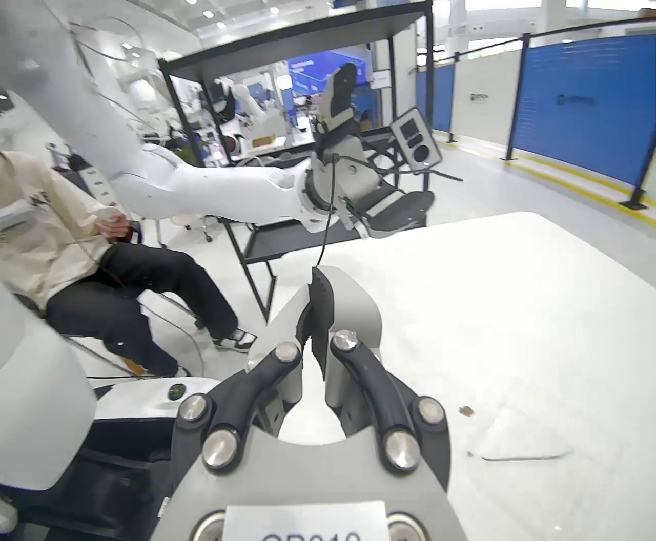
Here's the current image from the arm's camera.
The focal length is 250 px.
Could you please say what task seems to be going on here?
Operating or testing a robot at a white table
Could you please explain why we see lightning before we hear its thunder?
Light travels through air much faster than sound does.
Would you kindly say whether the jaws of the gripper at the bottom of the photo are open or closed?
Closed, or nearly so
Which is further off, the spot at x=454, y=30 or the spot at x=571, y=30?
The spot at x=454, y=30
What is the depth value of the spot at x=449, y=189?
About 170 centimeters
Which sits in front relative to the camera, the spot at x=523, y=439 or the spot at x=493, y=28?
The spot at x=523, y=439
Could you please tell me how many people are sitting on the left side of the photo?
One person
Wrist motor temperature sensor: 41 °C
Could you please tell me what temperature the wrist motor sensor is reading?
41 °C
